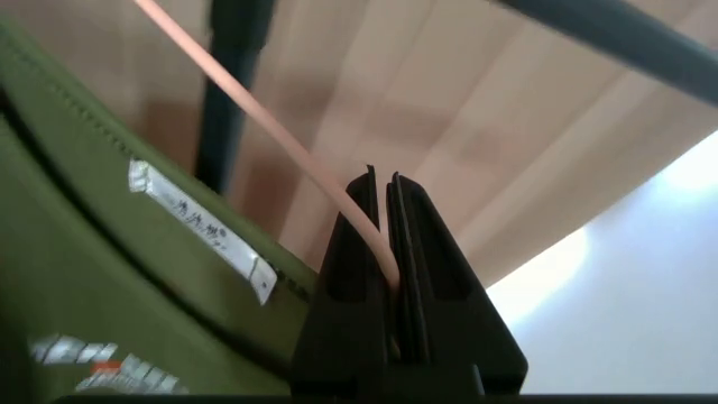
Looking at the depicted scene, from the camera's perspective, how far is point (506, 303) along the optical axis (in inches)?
34.83

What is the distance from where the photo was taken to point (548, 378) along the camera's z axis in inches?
31.32

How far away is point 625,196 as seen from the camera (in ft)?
2.19

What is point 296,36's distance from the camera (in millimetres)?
336

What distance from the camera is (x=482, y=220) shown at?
2.482ft

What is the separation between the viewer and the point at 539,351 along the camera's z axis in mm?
818

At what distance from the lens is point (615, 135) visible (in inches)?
22.30
